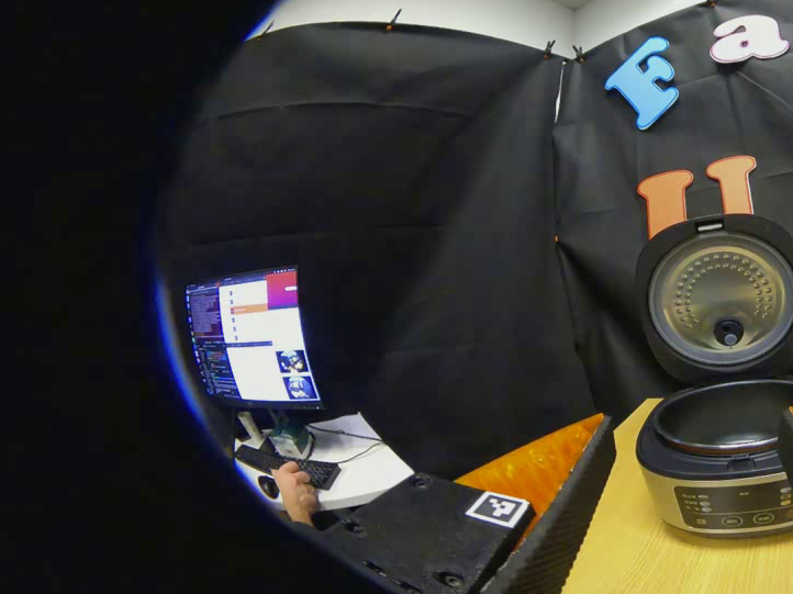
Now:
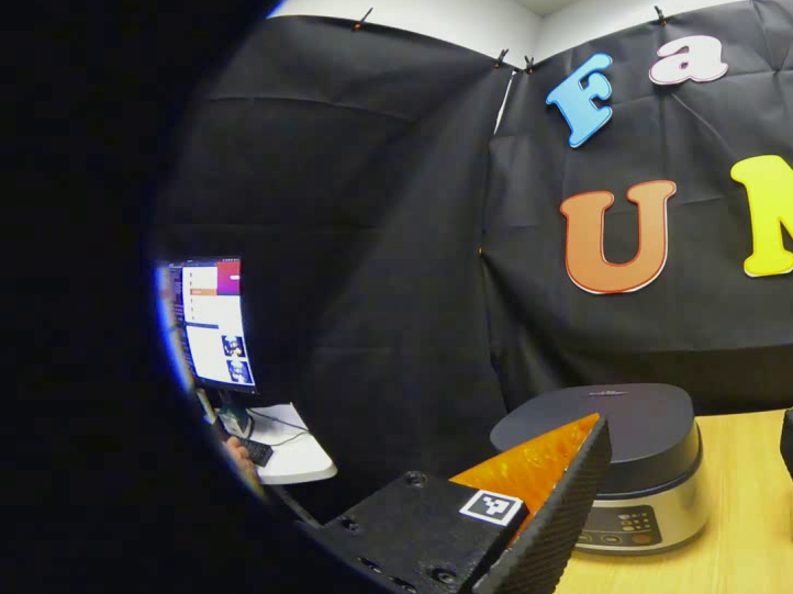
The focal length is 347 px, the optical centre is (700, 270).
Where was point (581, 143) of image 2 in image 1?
[650, 125]
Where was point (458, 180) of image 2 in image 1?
[525, 170]
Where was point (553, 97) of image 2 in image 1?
[611, 82]
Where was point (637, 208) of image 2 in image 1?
[719, 184]
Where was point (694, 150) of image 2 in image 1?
[770, 125]
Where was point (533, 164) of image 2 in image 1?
[601, 149]
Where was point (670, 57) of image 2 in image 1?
[728, 37]
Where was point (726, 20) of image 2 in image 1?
out of view
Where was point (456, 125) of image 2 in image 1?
[514, 117]
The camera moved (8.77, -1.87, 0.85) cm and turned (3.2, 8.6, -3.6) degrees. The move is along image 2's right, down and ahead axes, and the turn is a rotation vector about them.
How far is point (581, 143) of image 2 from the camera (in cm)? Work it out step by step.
In image 1: (650, 125)
Lens distortion: too large to triangulate
Depth: about 88.1 cm
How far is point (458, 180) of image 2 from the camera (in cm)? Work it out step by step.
In image 1: (525, 170)
Lens distortion: too large to triangulate
Depth: about 79.4 cm
